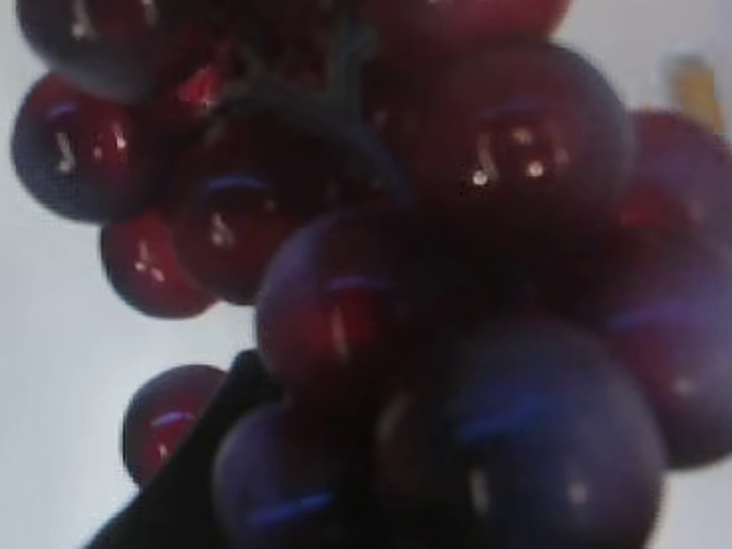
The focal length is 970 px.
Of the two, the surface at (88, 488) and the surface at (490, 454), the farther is the surface at (88, 488).
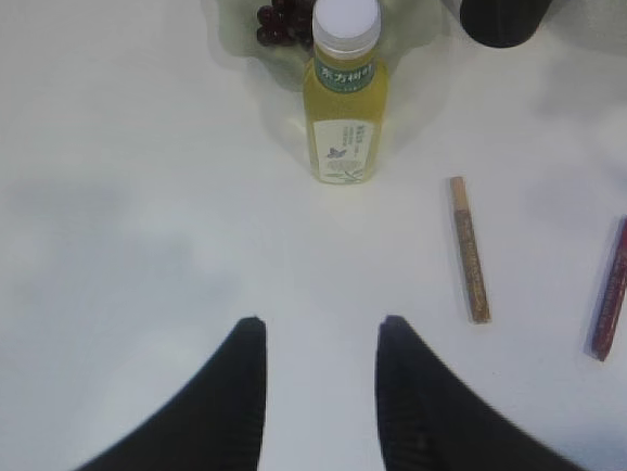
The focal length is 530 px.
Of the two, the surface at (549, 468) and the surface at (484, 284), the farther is the surface at (484, 284).
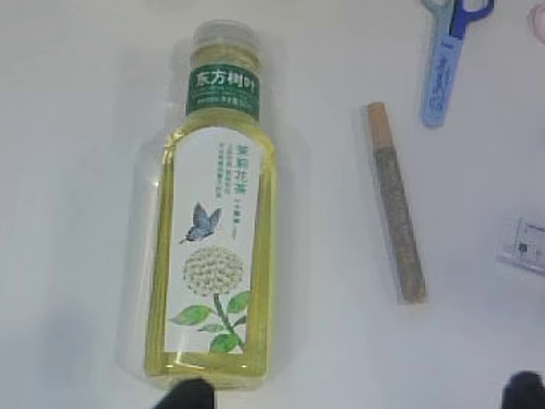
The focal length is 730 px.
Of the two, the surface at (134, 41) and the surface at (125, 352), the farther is the surface at (134, 41).
